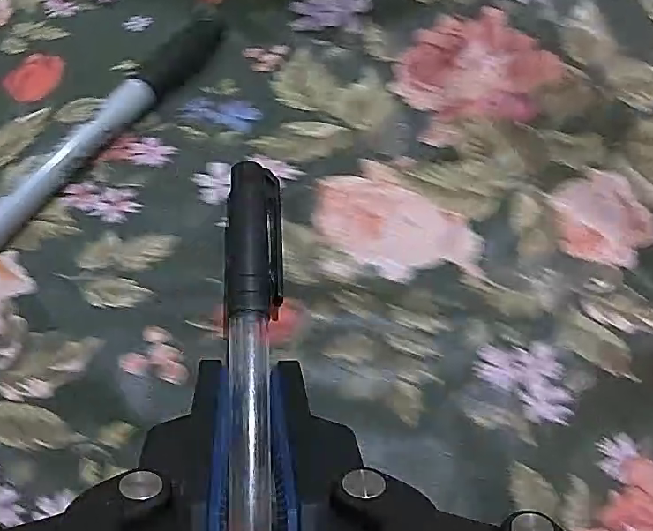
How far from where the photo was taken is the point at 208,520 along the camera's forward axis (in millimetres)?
70

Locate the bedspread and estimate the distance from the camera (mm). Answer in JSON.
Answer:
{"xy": [519, 158], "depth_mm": 163}

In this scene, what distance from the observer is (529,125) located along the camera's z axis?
0.16 metres

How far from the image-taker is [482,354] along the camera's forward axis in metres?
0.13

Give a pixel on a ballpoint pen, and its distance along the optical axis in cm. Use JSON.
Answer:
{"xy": [251, 358], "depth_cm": 11.6}

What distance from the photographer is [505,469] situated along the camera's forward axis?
119mm

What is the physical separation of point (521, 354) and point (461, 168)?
0.198 feet

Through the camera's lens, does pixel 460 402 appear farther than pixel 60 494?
Yes

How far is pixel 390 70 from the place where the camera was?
179mm

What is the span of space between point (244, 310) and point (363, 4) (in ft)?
0.41

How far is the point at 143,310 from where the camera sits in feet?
0.43

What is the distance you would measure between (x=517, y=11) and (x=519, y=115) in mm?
40

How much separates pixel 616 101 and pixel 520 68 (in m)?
0.04

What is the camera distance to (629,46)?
160 mm

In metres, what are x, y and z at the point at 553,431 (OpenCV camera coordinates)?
(0.058, 0.041, 0.124)

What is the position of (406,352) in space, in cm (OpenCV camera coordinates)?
(2.0, 2.1, 13.2)

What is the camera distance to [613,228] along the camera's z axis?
0.15m

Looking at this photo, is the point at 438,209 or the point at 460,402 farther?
the point at 438,209

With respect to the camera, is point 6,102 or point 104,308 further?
point 6,102

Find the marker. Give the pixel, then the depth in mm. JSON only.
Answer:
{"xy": [88, 145], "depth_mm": 152}
